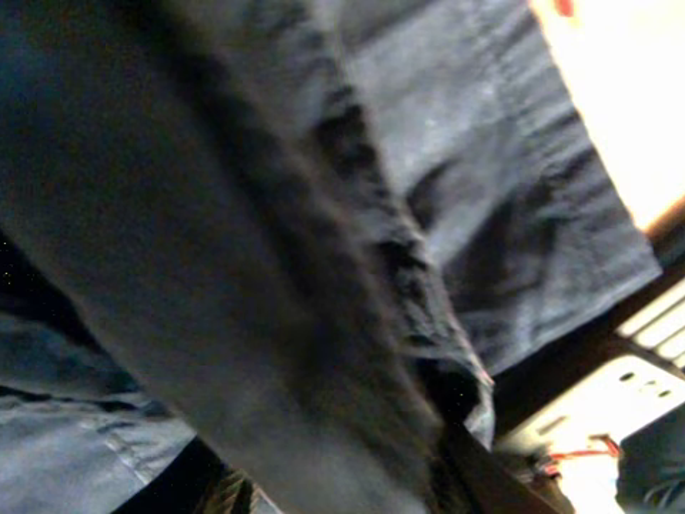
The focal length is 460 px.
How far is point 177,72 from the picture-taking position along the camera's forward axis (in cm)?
9.6

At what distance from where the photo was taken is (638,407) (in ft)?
0.648

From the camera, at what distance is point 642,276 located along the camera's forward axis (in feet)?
0.491

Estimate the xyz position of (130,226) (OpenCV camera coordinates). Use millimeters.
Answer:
(-47, -7, 101)

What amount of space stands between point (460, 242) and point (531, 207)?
0.078ft

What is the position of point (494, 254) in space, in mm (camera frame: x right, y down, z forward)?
(49, -1, 151)

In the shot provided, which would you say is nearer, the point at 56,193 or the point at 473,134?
the point at 56,193

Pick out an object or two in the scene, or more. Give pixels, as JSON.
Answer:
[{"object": "cloth", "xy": [348, 457]}]

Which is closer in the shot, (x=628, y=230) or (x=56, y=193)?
(x=56, y=193)

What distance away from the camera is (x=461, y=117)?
124 mm

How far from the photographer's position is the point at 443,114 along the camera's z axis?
12.2cm

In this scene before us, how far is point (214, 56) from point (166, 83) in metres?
0.012

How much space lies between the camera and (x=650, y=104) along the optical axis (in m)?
0.135

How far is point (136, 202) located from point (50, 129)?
0.88 inches

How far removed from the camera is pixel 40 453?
0.514 feet

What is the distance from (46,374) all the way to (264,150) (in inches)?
3.71

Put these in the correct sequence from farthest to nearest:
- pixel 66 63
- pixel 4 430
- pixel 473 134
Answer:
1. pixel 4 430
2. pixel 473 134
3. pixel 66 63

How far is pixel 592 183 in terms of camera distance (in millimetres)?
141
